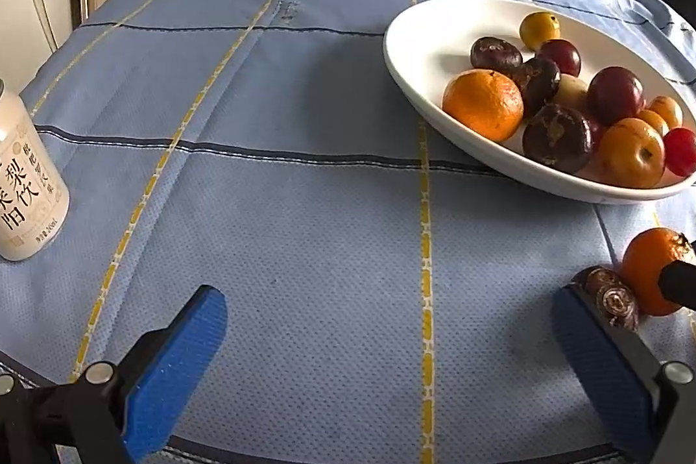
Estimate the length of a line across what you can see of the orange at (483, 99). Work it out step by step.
Physical size ≈ 4.5 cm
Edges: (451, 80), (520, 121)
Size in pixels = sqrt((520 - 451)^2 + (121 - 80)^2) = 80 px
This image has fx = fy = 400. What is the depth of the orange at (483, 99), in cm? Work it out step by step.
Depth = focal length * physical size / size in pixels = 400 * 4.5 / 80 = 22.5 cm
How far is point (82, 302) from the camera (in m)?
0.148
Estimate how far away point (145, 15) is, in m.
0.353
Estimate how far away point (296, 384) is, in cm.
14.2
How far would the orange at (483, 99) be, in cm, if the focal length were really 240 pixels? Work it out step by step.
Depth = focal length * physical size / size in pixels = 240 * 4.5 / 80 = 13.5 cm
